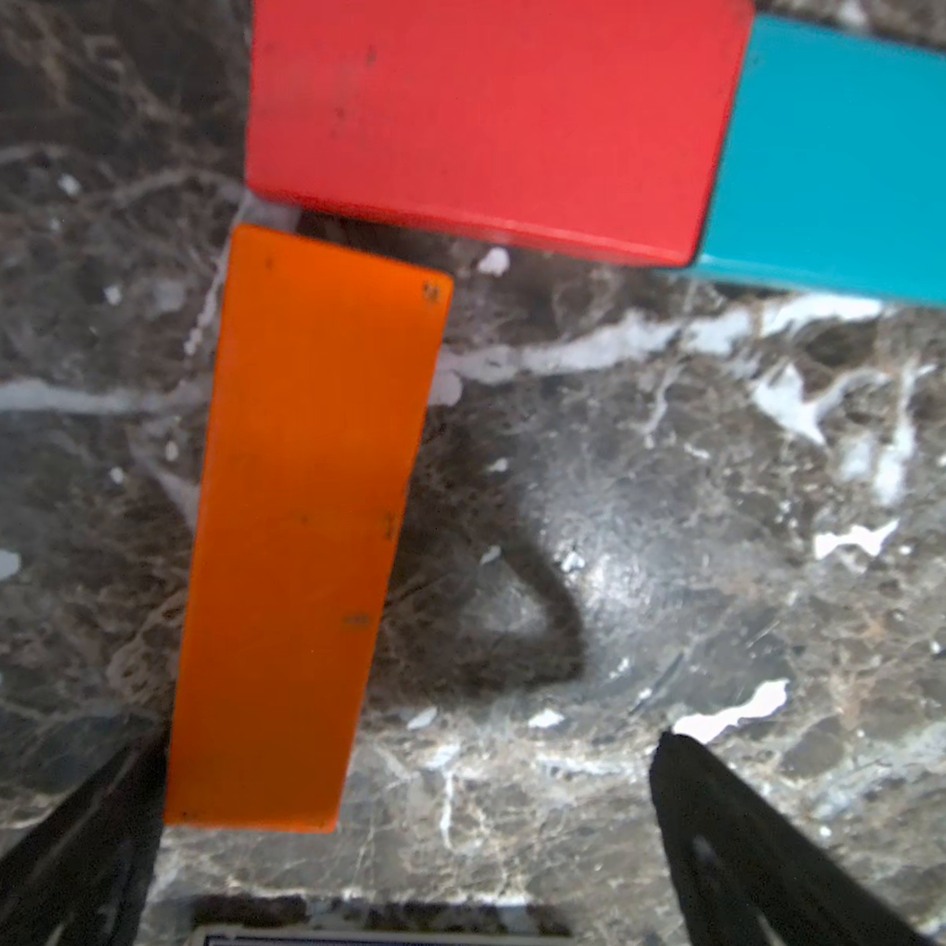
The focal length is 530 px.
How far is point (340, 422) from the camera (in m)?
0.07
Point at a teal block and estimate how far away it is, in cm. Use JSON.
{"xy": [906, 165], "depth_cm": 7.4}
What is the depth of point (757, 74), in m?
0.07
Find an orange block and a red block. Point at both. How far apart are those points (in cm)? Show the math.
Orange block: pixel (333, 320), depth ≈ 6.9 cm
Red block: pixel (528, 123), depth ≈ 6.6 cm
Gap in the image plane ≈ 3.3 cm
Depth gap = 6.9 - 6.6 = 0.3 cm
Distance = sqrt(gap in the image plane^2 + depth gap^2) = sqrt(3.3^2 + 0.3^2) = 3.3 cm
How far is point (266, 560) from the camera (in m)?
0.08
